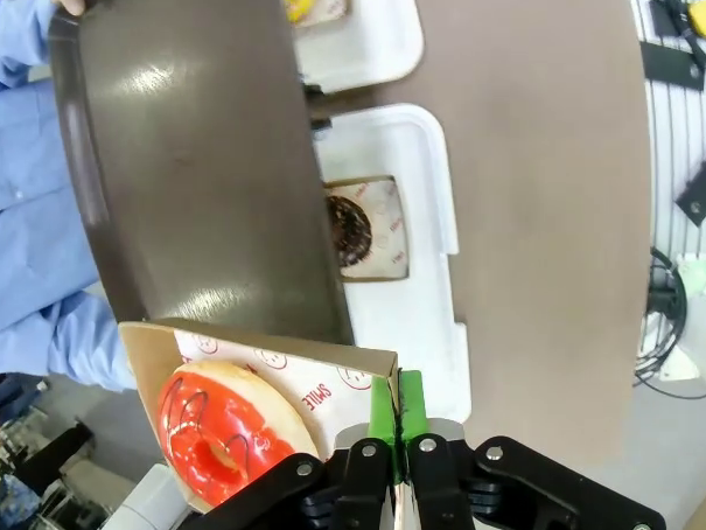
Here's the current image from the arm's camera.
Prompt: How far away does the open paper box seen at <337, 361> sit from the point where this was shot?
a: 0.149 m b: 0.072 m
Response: a

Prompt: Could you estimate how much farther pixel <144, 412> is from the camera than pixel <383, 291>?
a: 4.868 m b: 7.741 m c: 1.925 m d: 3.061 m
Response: c

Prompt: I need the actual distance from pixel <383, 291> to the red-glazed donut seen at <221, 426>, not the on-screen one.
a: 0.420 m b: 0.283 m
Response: a

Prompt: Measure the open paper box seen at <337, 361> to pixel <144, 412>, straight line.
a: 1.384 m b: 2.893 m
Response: b

